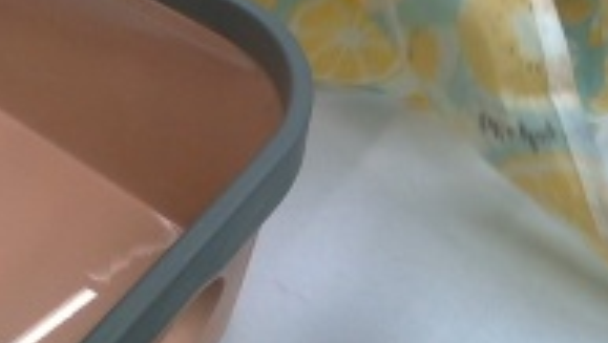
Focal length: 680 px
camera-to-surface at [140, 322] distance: 106 millimetres.
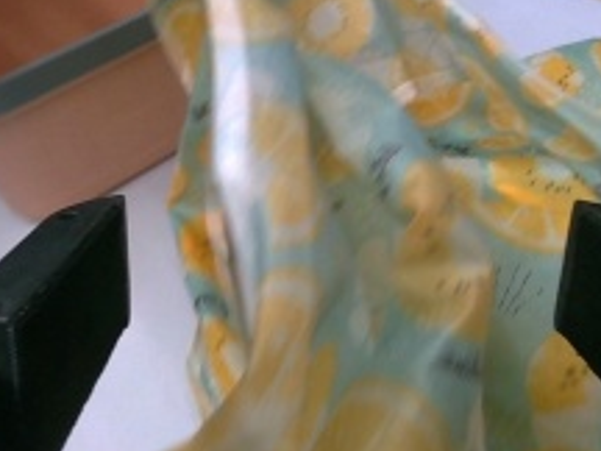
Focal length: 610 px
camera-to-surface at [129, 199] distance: 324 millimetres.
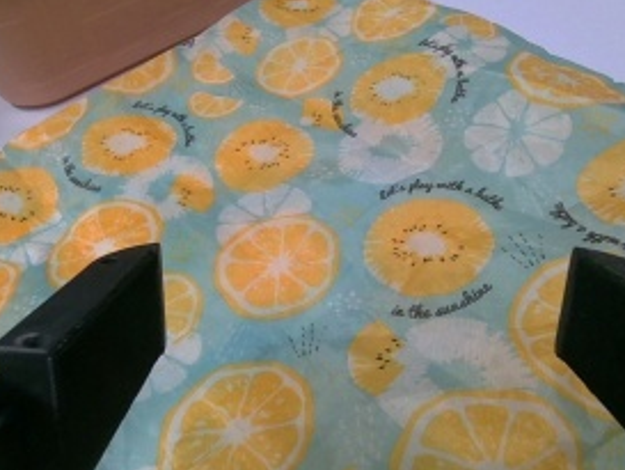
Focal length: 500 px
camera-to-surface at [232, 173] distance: 235 millimetres.
